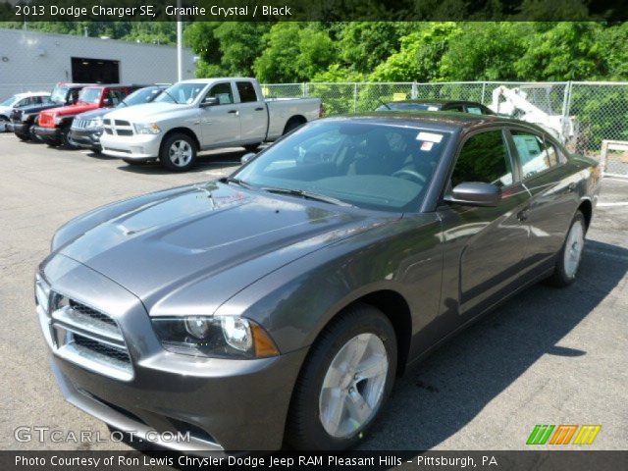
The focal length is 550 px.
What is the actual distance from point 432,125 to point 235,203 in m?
1.43

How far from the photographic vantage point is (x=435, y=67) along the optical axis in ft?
67.5

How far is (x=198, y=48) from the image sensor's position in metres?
32.0

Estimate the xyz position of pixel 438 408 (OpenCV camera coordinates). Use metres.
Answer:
(0.71, 0.99, 3.17)

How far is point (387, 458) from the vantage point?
2736mm

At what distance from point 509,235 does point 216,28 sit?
3052 cm

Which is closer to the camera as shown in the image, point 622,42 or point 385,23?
point 622,42

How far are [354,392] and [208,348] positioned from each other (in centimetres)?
84

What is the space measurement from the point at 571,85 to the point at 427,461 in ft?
42.7

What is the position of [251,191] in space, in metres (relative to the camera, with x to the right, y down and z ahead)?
(-0.41, -0.29, 3.65)

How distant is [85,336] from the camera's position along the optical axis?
2.42 meters

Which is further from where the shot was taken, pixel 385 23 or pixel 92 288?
pixel 385 23

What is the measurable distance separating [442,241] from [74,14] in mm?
43563

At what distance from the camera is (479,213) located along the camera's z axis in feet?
11.5

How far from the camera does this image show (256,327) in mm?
2219

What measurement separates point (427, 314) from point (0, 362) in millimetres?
2761

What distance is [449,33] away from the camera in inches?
800

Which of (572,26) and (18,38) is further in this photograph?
(18,38)

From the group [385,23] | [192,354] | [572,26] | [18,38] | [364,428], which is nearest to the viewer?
[192,354]

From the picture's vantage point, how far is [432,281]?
307 centimetres

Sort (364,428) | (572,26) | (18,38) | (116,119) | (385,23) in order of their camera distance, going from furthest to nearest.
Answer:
(18,38), (385,23), (572,26), (116,119), (364,428)

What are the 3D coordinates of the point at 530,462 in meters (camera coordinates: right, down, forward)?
(1.08, 1.13, 2.75)

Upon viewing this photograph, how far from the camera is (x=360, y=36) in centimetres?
2484
